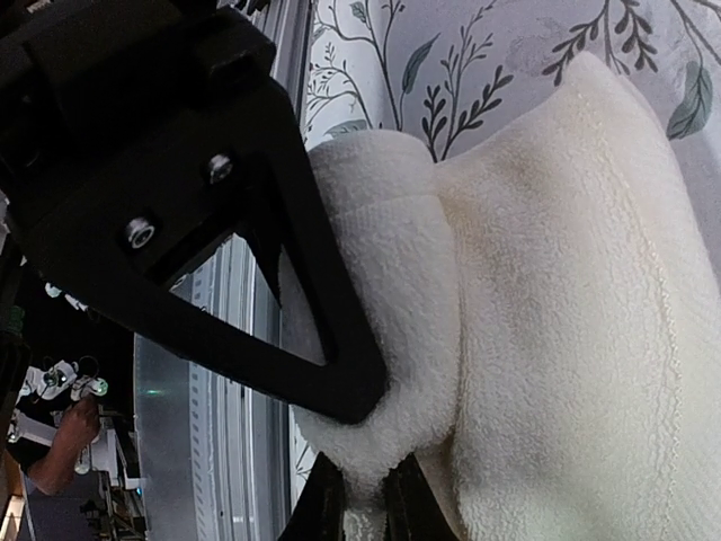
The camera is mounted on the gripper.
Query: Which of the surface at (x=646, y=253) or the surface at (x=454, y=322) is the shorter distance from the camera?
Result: The surface at (x=646, y=253)
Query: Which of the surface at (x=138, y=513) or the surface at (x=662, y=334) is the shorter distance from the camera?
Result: The surface at (x=662, y=334)
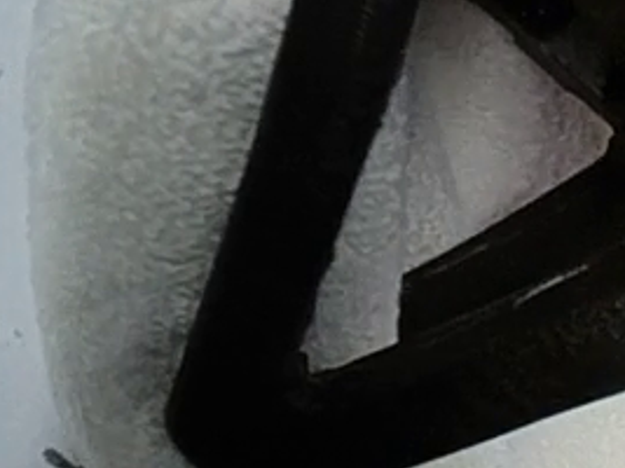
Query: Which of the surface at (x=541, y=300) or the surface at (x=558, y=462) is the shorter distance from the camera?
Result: The surface at (x=541, y=300)
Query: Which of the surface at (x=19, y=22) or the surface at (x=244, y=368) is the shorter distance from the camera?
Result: The surface at (x=244, y=368)
